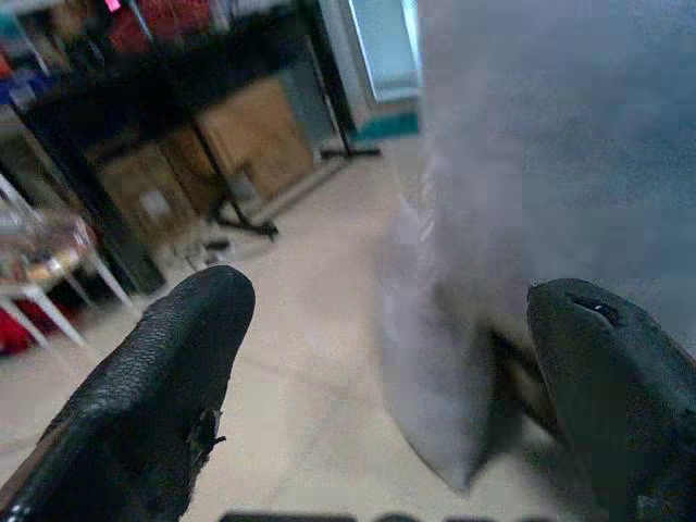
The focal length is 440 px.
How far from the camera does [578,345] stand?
0.08 metres

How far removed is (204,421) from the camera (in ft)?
0.25

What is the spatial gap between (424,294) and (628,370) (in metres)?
0.48

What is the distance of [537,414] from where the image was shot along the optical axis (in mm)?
731

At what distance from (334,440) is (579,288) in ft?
2.67

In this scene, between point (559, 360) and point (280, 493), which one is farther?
point (280, 493)

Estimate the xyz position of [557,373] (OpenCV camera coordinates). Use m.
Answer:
(0.041, 0.023, 0.089)

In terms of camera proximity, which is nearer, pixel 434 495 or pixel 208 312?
pixel 208 312

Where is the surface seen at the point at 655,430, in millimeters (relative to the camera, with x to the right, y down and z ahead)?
(42, 24, 62)

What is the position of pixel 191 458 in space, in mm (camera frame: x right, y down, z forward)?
(-27, 33, 73)

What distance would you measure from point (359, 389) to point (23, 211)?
41.77 inches

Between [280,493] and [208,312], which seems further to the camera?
[280,493]

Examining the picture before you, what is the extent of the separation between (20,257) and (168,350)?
1462mm

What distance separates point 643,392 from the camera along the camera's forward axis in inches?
2.54

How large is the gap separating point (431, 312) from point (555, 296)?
466 mm

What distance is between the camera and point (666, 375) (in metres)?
0.06

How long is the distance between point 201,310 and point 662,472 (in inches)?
2.87

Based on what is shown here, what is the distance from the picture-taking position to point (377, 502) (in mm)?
709

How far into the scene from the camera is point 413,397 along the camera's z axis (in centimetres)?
64.7

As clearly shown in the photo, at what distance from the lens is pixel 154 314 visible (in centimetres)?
7.6

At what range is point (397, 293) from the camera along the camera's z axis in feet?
1.97

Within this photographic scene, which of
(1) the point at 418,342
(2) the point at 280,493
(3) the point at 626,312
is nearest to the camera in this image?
(3) the point at 626,312

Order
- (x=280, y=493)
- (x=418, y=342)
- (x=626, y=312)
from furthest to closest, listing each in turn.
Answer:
1. (x=280, y=493)
2. (x=418, y=342)
3. (x=626, y=312)
